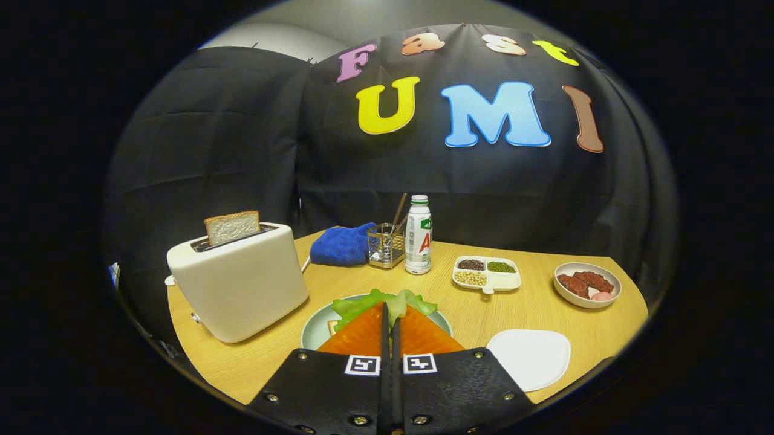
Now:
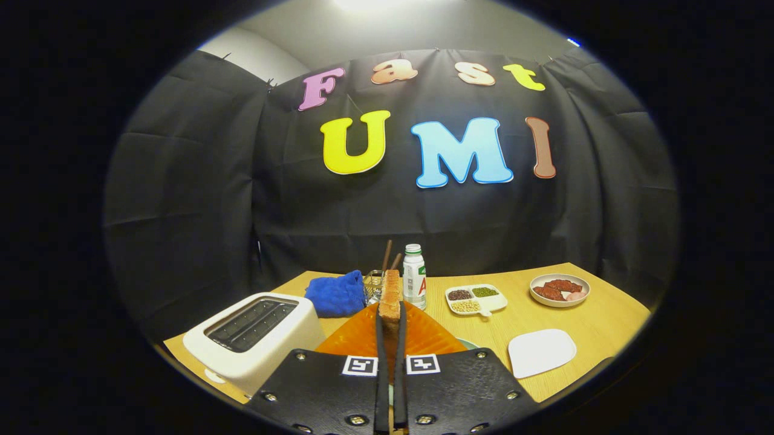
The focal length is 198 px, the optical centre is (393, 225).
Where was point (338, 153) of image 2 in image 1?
[371, 115]
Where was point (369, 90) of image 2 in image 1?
[399, 61]
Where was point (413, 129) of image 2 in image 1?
[443, 92]
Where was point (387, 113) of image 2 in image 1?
[416, 79]
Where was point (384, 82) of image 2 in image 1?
[413, 53]
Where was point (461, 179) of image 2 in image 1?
[491, 139]
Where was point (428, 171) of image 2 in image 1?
[457, 131]
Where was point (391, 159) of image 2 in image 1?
[421, 121]
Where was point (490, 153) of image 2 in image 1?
[524, 116]
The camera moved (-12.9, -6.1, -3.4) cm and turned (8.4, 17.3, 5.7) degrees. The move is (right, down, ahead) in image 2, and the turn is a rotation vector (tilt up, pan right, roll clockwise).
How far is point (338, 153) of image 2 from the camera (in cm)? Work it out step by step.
Match in image 1: (371, 115)
Lens distortion: too large to triangulate
Estimated depth ≈ 76.3 cm
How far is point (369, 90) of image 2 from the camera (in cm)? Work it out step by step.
Match in image 1: (399, 61)
Lens distortion: too large to triangulate
Estimated depth ≈ 71.8 cm
